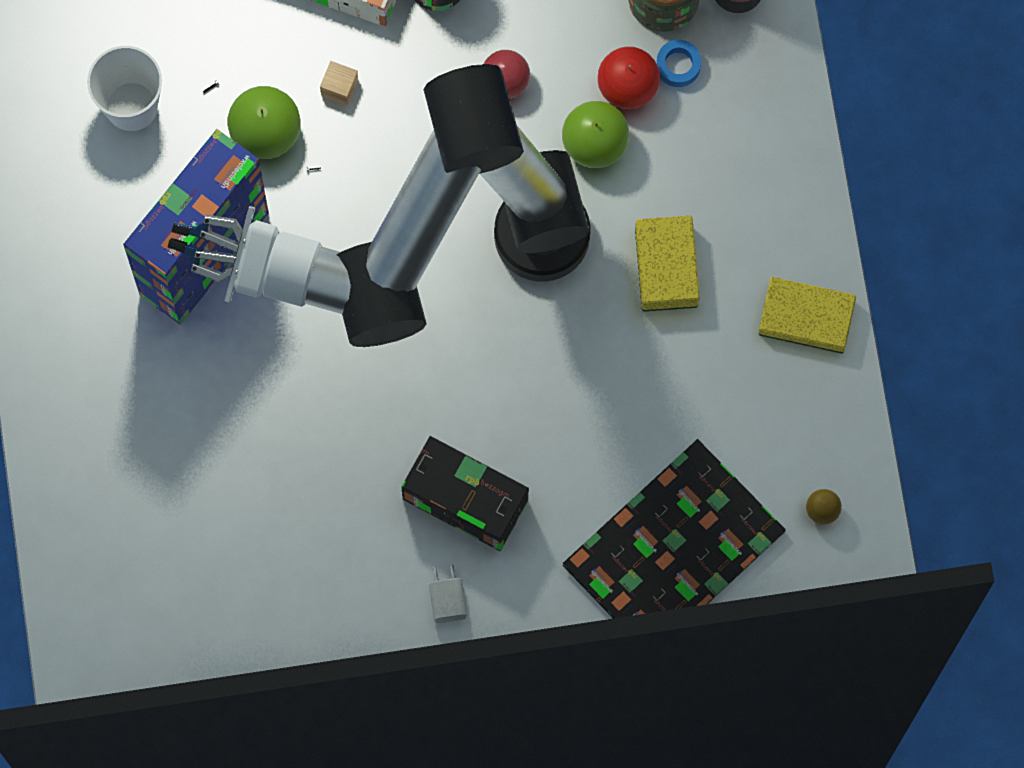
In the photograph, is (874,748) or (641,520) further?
(874,748)

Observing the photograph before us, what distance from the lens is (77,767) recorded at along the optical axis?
4.485m

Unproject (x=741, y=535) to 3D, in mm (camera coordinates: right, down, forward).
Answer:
(256, 169, 4740)

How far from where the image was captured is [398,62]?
4886 mm

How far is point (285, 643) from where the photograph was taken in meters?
4.725

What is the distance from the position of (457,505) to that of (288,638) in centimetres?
24.3

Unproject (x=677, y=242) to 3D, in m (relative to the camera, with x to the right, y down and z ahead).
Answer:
(0.187, -0.160, 4.795)

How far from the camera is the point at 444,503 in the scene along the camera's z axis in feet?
15.387

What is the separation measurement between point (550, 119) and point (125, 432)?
60.5cm

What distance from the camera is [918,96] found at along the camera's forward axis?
586.9 cm

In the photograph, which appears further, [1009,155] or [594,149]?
[1009,155]

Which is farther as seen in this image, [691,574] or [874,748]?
[874,748]

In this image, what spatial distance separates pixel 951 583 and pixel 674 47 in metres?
0.900

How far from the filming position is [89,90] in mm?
4778

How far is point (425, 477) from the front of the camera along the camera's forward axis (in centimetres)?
469.7

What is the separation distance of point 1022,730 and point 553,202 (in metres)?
1.384

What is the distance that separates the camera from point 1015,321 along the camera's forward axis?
19.007ft
